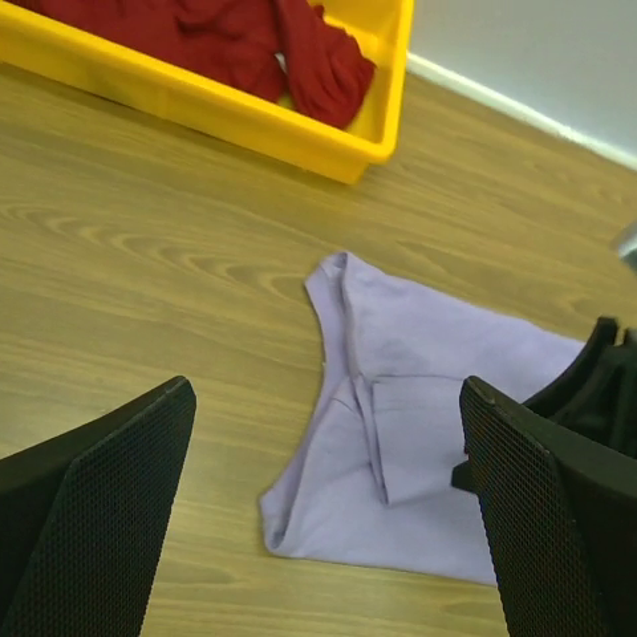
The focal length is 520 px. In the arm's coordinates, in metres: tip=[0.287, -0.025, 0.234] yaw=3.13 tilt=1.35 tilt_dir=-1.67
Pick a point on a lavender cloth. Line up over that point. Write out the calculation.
Lavender cloth: pixel (364, 496)
Spot straight below the gripper: (219, 497)
Offset right in the picture ~ 0.098 m
Offset up in the picture ~ 0.004 m
Picture right, in the arm's axes = (cos(yaw), sin(yaw)) = (cos(3.13), sin(3.13)) = (-1.000, 0.012)
Picture up, in the arm's axes = (-sin(yaw), cos(yaw)) = (-0.012, -1.000)
Move = offset right * picture right + offset up * picture up = 0.098 * (-1.000, 0.012) + 0.004 * (-0.012, -1.000) = (-0.098, -0.003) m
Target = tip + move = (0.287, -0.025) + (-0.098, -0.003) = (0.189, -0.028) m
Distance to move = sqrt((-0.098)**2 + (-0.003)**2) = 0.098 m
Lined up already (within 0.02 m)? 0.098 >= 0.02, so no
